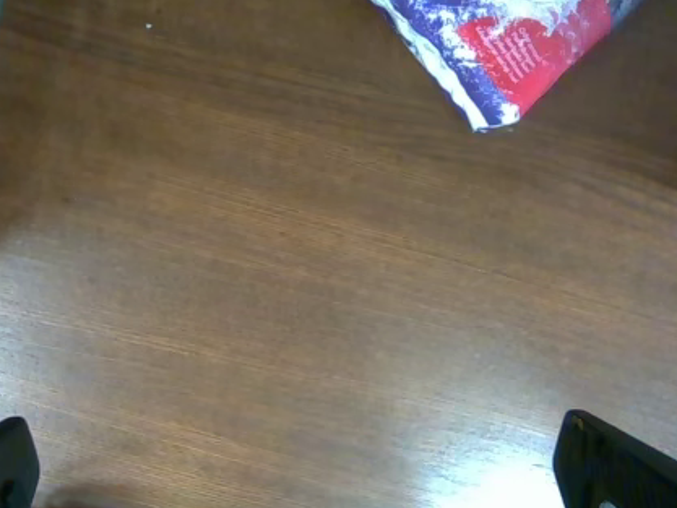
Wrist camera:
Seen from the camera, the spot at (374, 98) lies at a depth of 35.3cm.
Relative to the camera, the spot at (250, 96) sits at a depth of 34.5cm.
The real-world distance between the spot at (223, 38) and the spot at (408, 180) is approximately 15.4cm.
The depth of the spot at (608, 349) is 38.6cm.
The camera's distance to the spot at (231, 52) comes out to 34.1cm.
